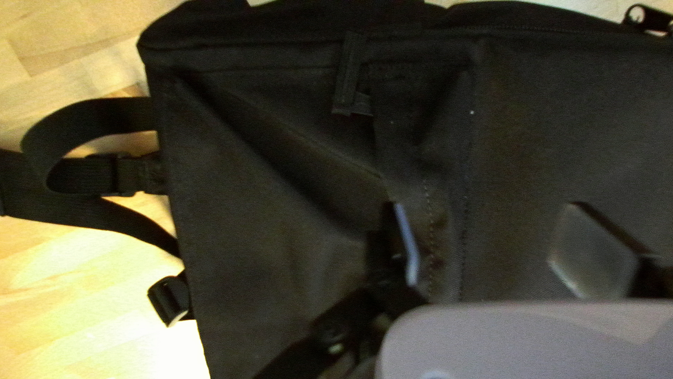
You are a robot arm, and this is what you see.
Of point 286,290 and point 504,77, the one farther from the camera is point 286,290.
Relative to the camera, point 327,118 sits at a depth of 9.8 in.
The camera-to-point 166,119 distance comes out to 10.0 in.
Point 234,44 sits 9.4 in from the camera.
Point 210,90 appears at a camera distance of 9.7 in.
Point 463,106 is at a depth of 9.5 in.
